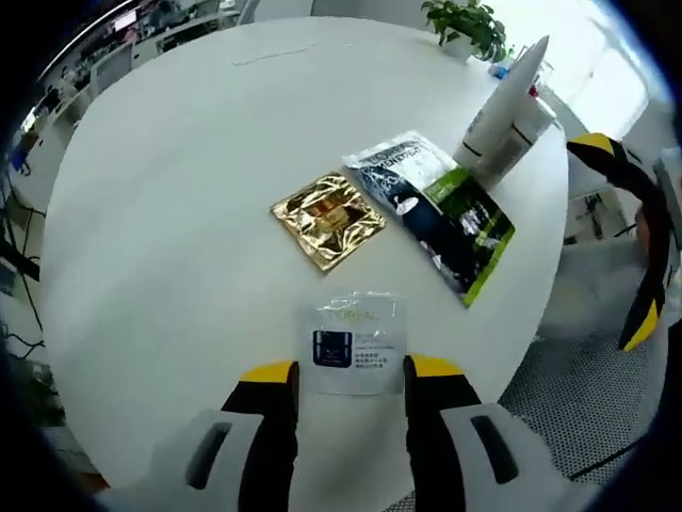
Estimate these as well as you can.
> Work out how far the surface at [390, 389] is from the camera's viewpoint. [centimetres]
approximately 13 cm
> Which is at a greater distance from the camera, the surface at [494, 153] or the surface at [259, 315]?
the surface at [494, 153]
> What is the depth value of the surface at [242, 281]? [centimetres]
approximately 14 cm
